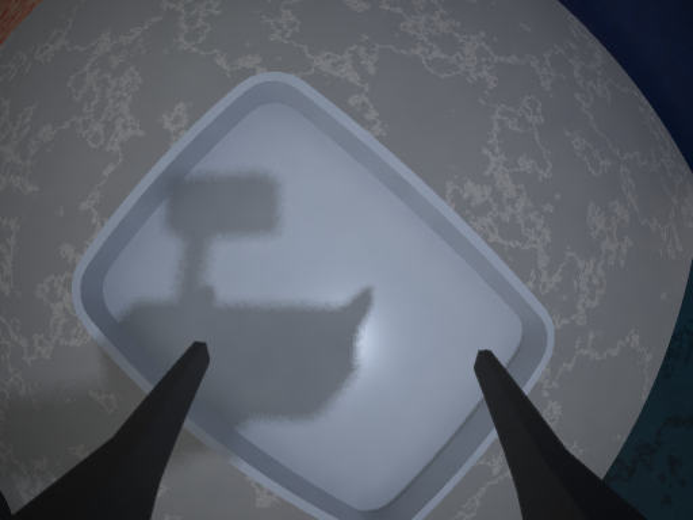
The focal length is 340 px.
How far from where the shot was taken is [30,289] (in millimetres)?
170

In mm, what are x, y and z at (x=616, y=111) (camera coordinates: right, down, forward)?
(303, -166, 268)

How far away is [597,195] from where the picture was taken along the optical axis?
0.249m

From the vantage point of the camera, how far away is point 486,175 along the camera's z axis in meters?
0.229

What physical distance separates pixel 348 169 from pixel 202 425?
6.97 inches

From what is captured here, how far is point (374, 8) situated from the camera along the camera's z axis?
227 mm

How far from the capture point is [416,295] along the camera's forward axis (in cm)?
21.0

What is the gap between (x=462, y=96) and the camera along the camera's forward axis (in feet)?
0.759

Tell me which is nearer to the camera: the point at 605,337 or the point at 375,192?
the point at 375,192

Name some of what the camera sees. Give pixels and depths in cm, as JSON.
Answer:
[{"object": "tray", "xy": [311, 305], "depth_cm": 19.9}]

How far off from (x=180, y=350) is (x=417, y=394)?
6.01 inches

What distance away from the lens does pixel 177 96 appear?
198mm

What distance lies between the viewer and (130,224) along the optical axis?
0.172 m

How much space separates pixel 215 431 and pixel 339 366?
8.4 centimetres

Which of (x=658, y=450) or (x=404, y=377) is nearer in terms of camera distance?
(x=404, y=377)

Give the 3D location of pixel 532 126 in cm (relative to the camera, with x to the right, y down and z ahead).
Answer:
(15.8, -11.3, 24.1)

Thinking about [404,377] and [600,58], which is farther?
[600,58]

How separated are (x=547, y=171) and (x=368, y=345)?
202mm
